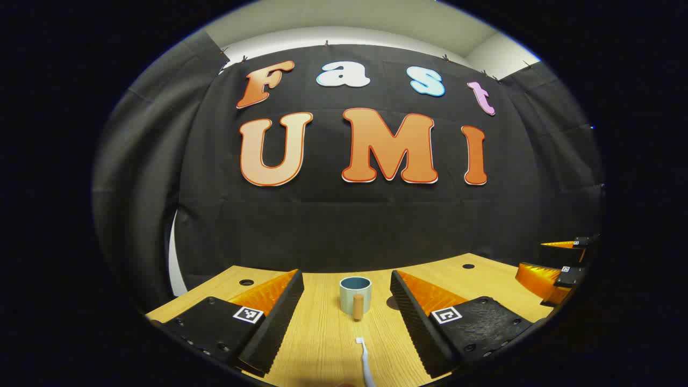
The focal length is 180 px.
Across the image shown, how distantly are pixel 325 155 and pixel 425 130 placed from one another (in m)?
0.437

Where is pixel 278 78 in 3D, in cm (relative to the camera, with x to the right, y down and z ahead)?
(-31.7, -65.9, 59.0)

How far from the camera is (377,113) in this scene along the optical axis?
0.610 m

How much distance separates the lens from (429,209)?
0.645 meters

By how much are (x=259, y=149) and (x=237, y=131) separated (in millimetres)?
165

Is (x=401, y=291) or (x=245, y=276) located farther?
(x=245, y=276)

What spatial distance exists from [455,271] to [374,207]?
45.4cm

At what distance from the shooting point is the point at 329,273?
0.631 metres

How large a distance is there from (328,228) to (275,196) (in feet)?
0.794

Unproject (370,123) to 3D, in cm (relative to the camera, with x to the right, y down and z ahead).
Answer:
(10.3, -32.9, 60.8)

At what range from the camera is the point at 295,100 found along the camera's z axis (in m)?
0.599

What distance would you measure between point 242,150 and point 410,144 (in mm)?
686

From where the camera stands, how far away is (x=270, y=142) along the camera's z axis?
0.599 meters

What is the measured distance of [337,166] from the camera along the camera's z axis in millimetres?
614

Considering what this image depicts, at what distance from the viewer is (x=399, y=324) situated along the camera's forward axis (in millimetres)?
287

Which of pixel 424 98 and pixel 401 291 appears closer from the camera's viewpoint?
pixel 401 291

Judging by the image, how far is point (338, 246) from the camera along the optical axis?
63.5 centimetres

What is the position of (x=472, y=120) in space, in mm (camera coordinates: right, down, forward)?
(676, -466, 630)

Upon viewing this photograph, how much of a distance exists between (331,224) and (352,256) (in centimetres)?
17.0

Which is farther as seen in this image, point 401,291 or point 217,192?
point 217,192

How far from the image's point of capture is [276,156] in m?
0.602
